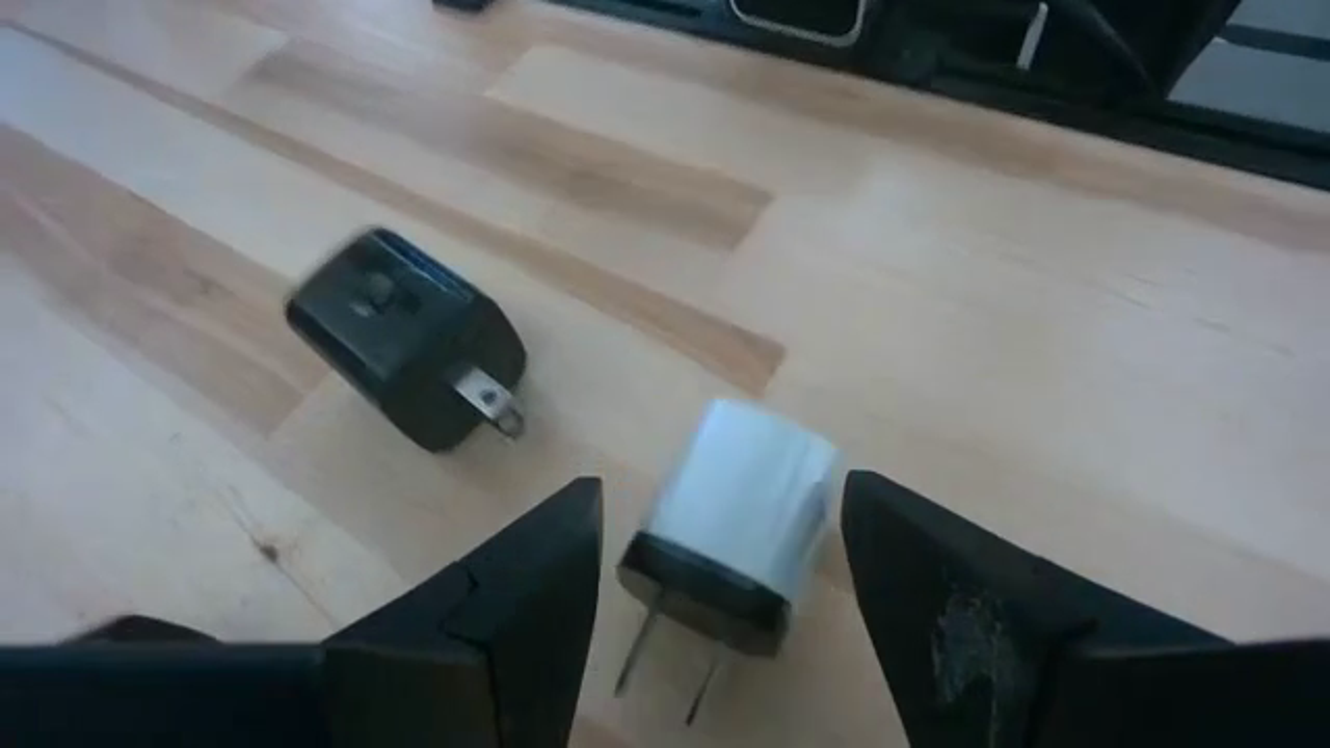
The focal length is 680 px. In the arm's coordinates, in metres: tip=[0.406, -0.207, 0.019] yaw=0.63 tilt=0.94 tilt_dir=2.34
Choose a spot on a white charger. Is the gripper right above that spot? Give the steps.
White charger: pixel (726, 516)
Spot straight below the gripper: (731, 497)
Gap right in the image ≈ -0.002 m
Gap up in the image ≈ -0.004 m
Image right, in the arm's axes = (cos(yaw), sin(yaw)) = (cos(0.63), sin(0.63)) = (0.808, 0.589)
Image up, in the arm's axes = (-sin(yaw), cos(yaw)) = (-0.589, 0.808)
Move = gap right × image right + gap up × image up = -0.002 × (0.808, 0.589) + (-0.004) × (-0.589, 0.808) = (0.001, -0.004) m
Goal = tip + move = (0.406, -0.207) + (0.001, -0.004) = (0.407, -0.211) m
Length of the move = √(0.001² + (-0.004)²) = 0.004 m
Lined up (within 0.02 m)? 0.004 < 0.02, so yes
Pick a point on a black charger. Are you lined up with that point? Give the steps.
Black charger: pixel (406, 358)
Spot straight below the gripper: (731, 497)
Gap right in the image ≈ -0.062 m
Gap up in the image ≈ 0.032 m
Image right, in the arm's axes = (cos(yaw), sin(yaw)) = (cos(0.63), sin(0.63)) = (0.808, 0.589)
Image up, in the arm's axes = (-sin(yaw), cos(yaw)) = (-0.589, 0.808)
Move = gap right × image right + gap up × image up = -0.062 × (0.808, 0.589) + 0.032 × (-0.589, 0.808) = (-0.069, -0.011) m
Goal = tip + move = (0.406, -0.207) + (-0.069, -0.011) = (0.337, -0.218) m
Length of the move = √((-0.069)² + (-0.011)²) = 0.070 m
Lined up (within 0.02 m)? 0.070 ≥ 0.02, so no
